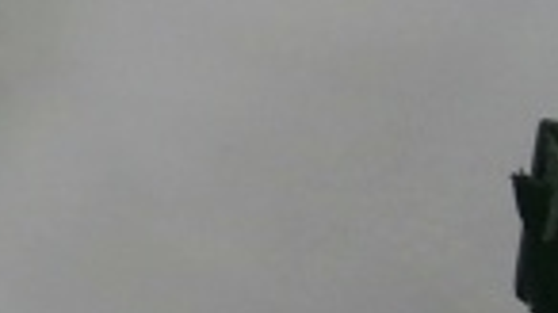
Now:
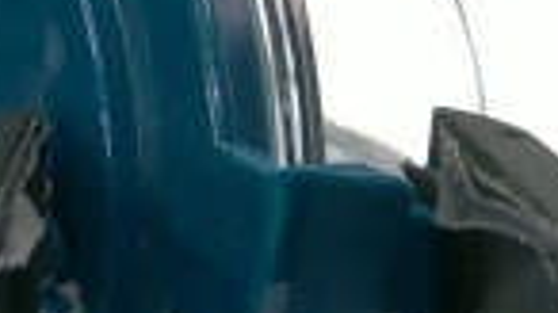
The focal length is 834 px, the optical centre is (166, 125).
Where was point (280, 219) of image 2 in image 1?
moved
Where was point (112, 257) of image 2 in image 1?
moved
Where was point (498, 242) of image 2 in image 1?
on the gripper
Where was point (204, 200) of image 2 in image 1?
moved
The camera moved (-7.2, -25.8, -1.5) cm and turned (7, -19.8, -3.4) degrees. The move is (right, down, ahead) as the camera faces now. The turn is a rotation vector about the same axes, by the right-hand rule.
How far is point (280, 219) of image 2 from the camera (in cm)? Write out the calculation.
Match in image 1: it moved, so can't triangulate
Estimated depth: about 7.0 cm
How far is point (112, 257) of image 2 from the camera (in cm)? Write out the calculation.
Match in image 1: it moved, so can't triangulate
Estimated depth: about 8.8 cm
